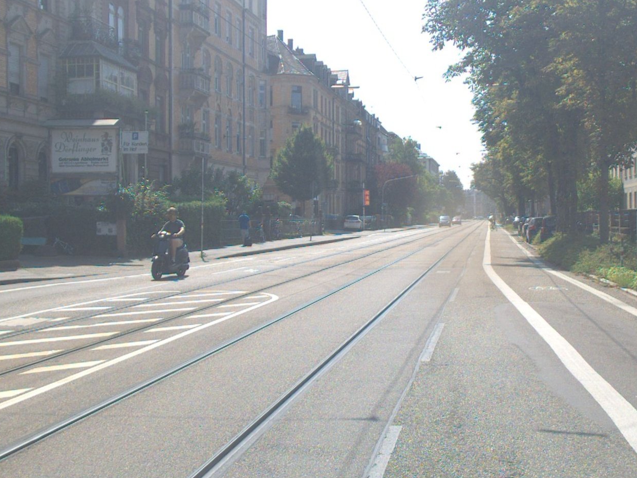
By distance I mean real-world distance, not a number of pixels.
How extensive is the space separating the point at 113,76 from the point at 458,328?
30.0 metres

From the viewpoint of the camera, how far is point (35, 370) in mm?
8564

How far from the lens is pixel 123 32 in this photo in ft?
143

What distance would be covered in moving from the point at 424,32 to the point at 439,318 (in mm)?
21799

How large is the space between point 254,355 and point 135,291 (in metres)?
8.30

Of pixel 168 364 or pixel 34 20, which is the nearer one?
pixel 168 364

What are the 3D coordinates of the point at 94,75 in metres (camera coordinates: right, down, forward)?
(-9.80, -6.84, 36.71)

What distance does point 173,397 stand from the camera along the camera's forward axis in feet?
23.5

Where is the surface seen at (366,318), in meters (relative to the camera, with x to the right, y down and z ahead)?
(0.73, 1.14, 12.39)

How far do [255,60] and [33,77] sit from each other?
33555 mm

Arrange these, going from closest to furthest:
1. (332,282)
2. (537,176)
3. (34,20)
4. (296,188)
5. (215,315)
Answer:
1. (215,315)
2. (332,282)
3. (34,20)
4. (537,176)
5. (296,188)

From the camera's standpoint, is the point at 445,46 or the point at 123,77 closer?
the point at 445,46

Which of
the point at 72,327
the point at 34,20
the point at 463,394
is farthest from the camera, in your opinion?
the point at 34,20

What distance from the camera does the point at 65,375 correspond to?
8.22 metres

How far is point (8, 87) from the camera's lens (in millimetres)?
33375

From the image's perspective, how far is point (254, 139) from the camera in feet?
219

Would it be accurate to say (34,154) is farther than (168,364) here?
Yes

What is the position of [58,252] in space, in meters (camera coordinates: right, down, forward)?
(-8.99, 0.44, 29.34)

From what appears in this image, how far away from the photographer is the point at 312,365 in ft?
28.4

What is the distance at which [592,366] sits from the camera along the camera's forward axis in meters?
8.17

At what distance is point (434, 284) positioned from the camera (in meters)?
18.0

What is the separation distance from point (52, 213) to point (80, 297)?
14.9 m

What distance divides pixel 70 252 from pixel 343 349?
21674 millimetres
